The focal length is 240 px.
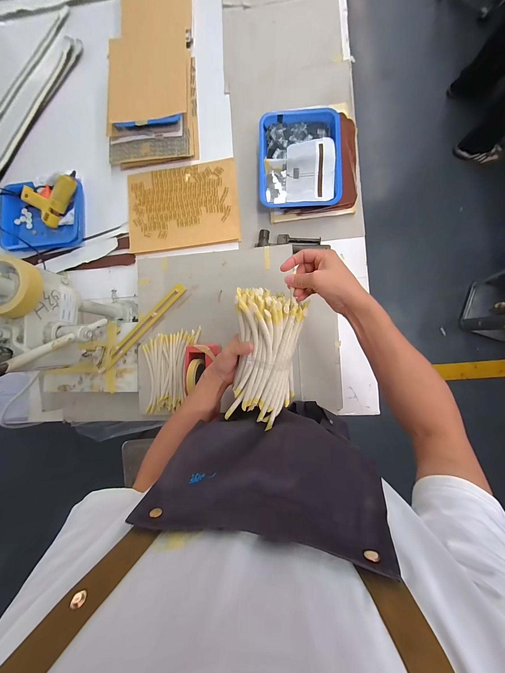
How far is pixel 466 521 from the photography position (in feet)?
0.76

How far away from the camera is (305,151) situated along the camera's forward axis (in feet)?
2.17

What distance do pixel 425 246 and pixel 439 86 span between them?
88.6 cm

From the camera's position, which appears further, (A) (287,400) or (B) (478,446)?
(B) (478,446)

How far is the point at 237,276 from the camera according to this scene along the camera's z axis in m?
0.68

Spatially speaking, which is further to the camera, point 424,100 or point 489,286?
point 424,100

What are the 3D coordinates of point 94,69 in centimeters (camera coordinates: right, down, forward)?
(-51.7, -87.8, 79.5)

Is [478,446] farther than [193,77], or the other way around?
[478,446]

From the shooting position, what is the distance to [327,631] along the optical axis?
0.538 ft

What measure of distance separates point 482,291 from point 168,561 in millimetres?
1643

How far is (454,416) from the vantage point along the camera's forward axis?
328 mm

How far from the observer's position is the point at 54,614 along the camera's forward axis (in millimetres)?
185

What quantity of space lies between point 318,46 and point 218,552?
116.9 cm

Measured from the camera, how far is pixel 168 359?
0.65m

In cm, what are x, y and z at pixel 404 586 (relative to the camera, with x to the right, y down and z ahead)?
(11.9, 19.4, 18.9)

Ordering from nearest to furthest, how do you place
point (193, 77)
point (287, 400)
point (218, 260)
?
point (287, 400) < point (218, 260) < point (193, 77)

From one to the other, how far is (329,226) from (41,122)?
1007 millimetres

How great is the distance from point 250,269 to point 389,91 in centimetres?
180.4

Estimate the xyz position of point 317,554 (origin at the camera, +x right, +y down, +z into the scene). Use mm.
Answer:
(56, 189, 210)

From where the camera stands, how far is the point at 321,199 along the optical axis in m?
0.66

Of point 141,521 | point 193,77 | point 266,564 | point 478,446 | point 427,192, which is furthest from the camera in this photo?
point 478,446

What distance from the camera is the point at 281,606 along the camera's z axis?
0.575 feet

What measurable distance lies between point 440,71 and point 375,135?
370 mm
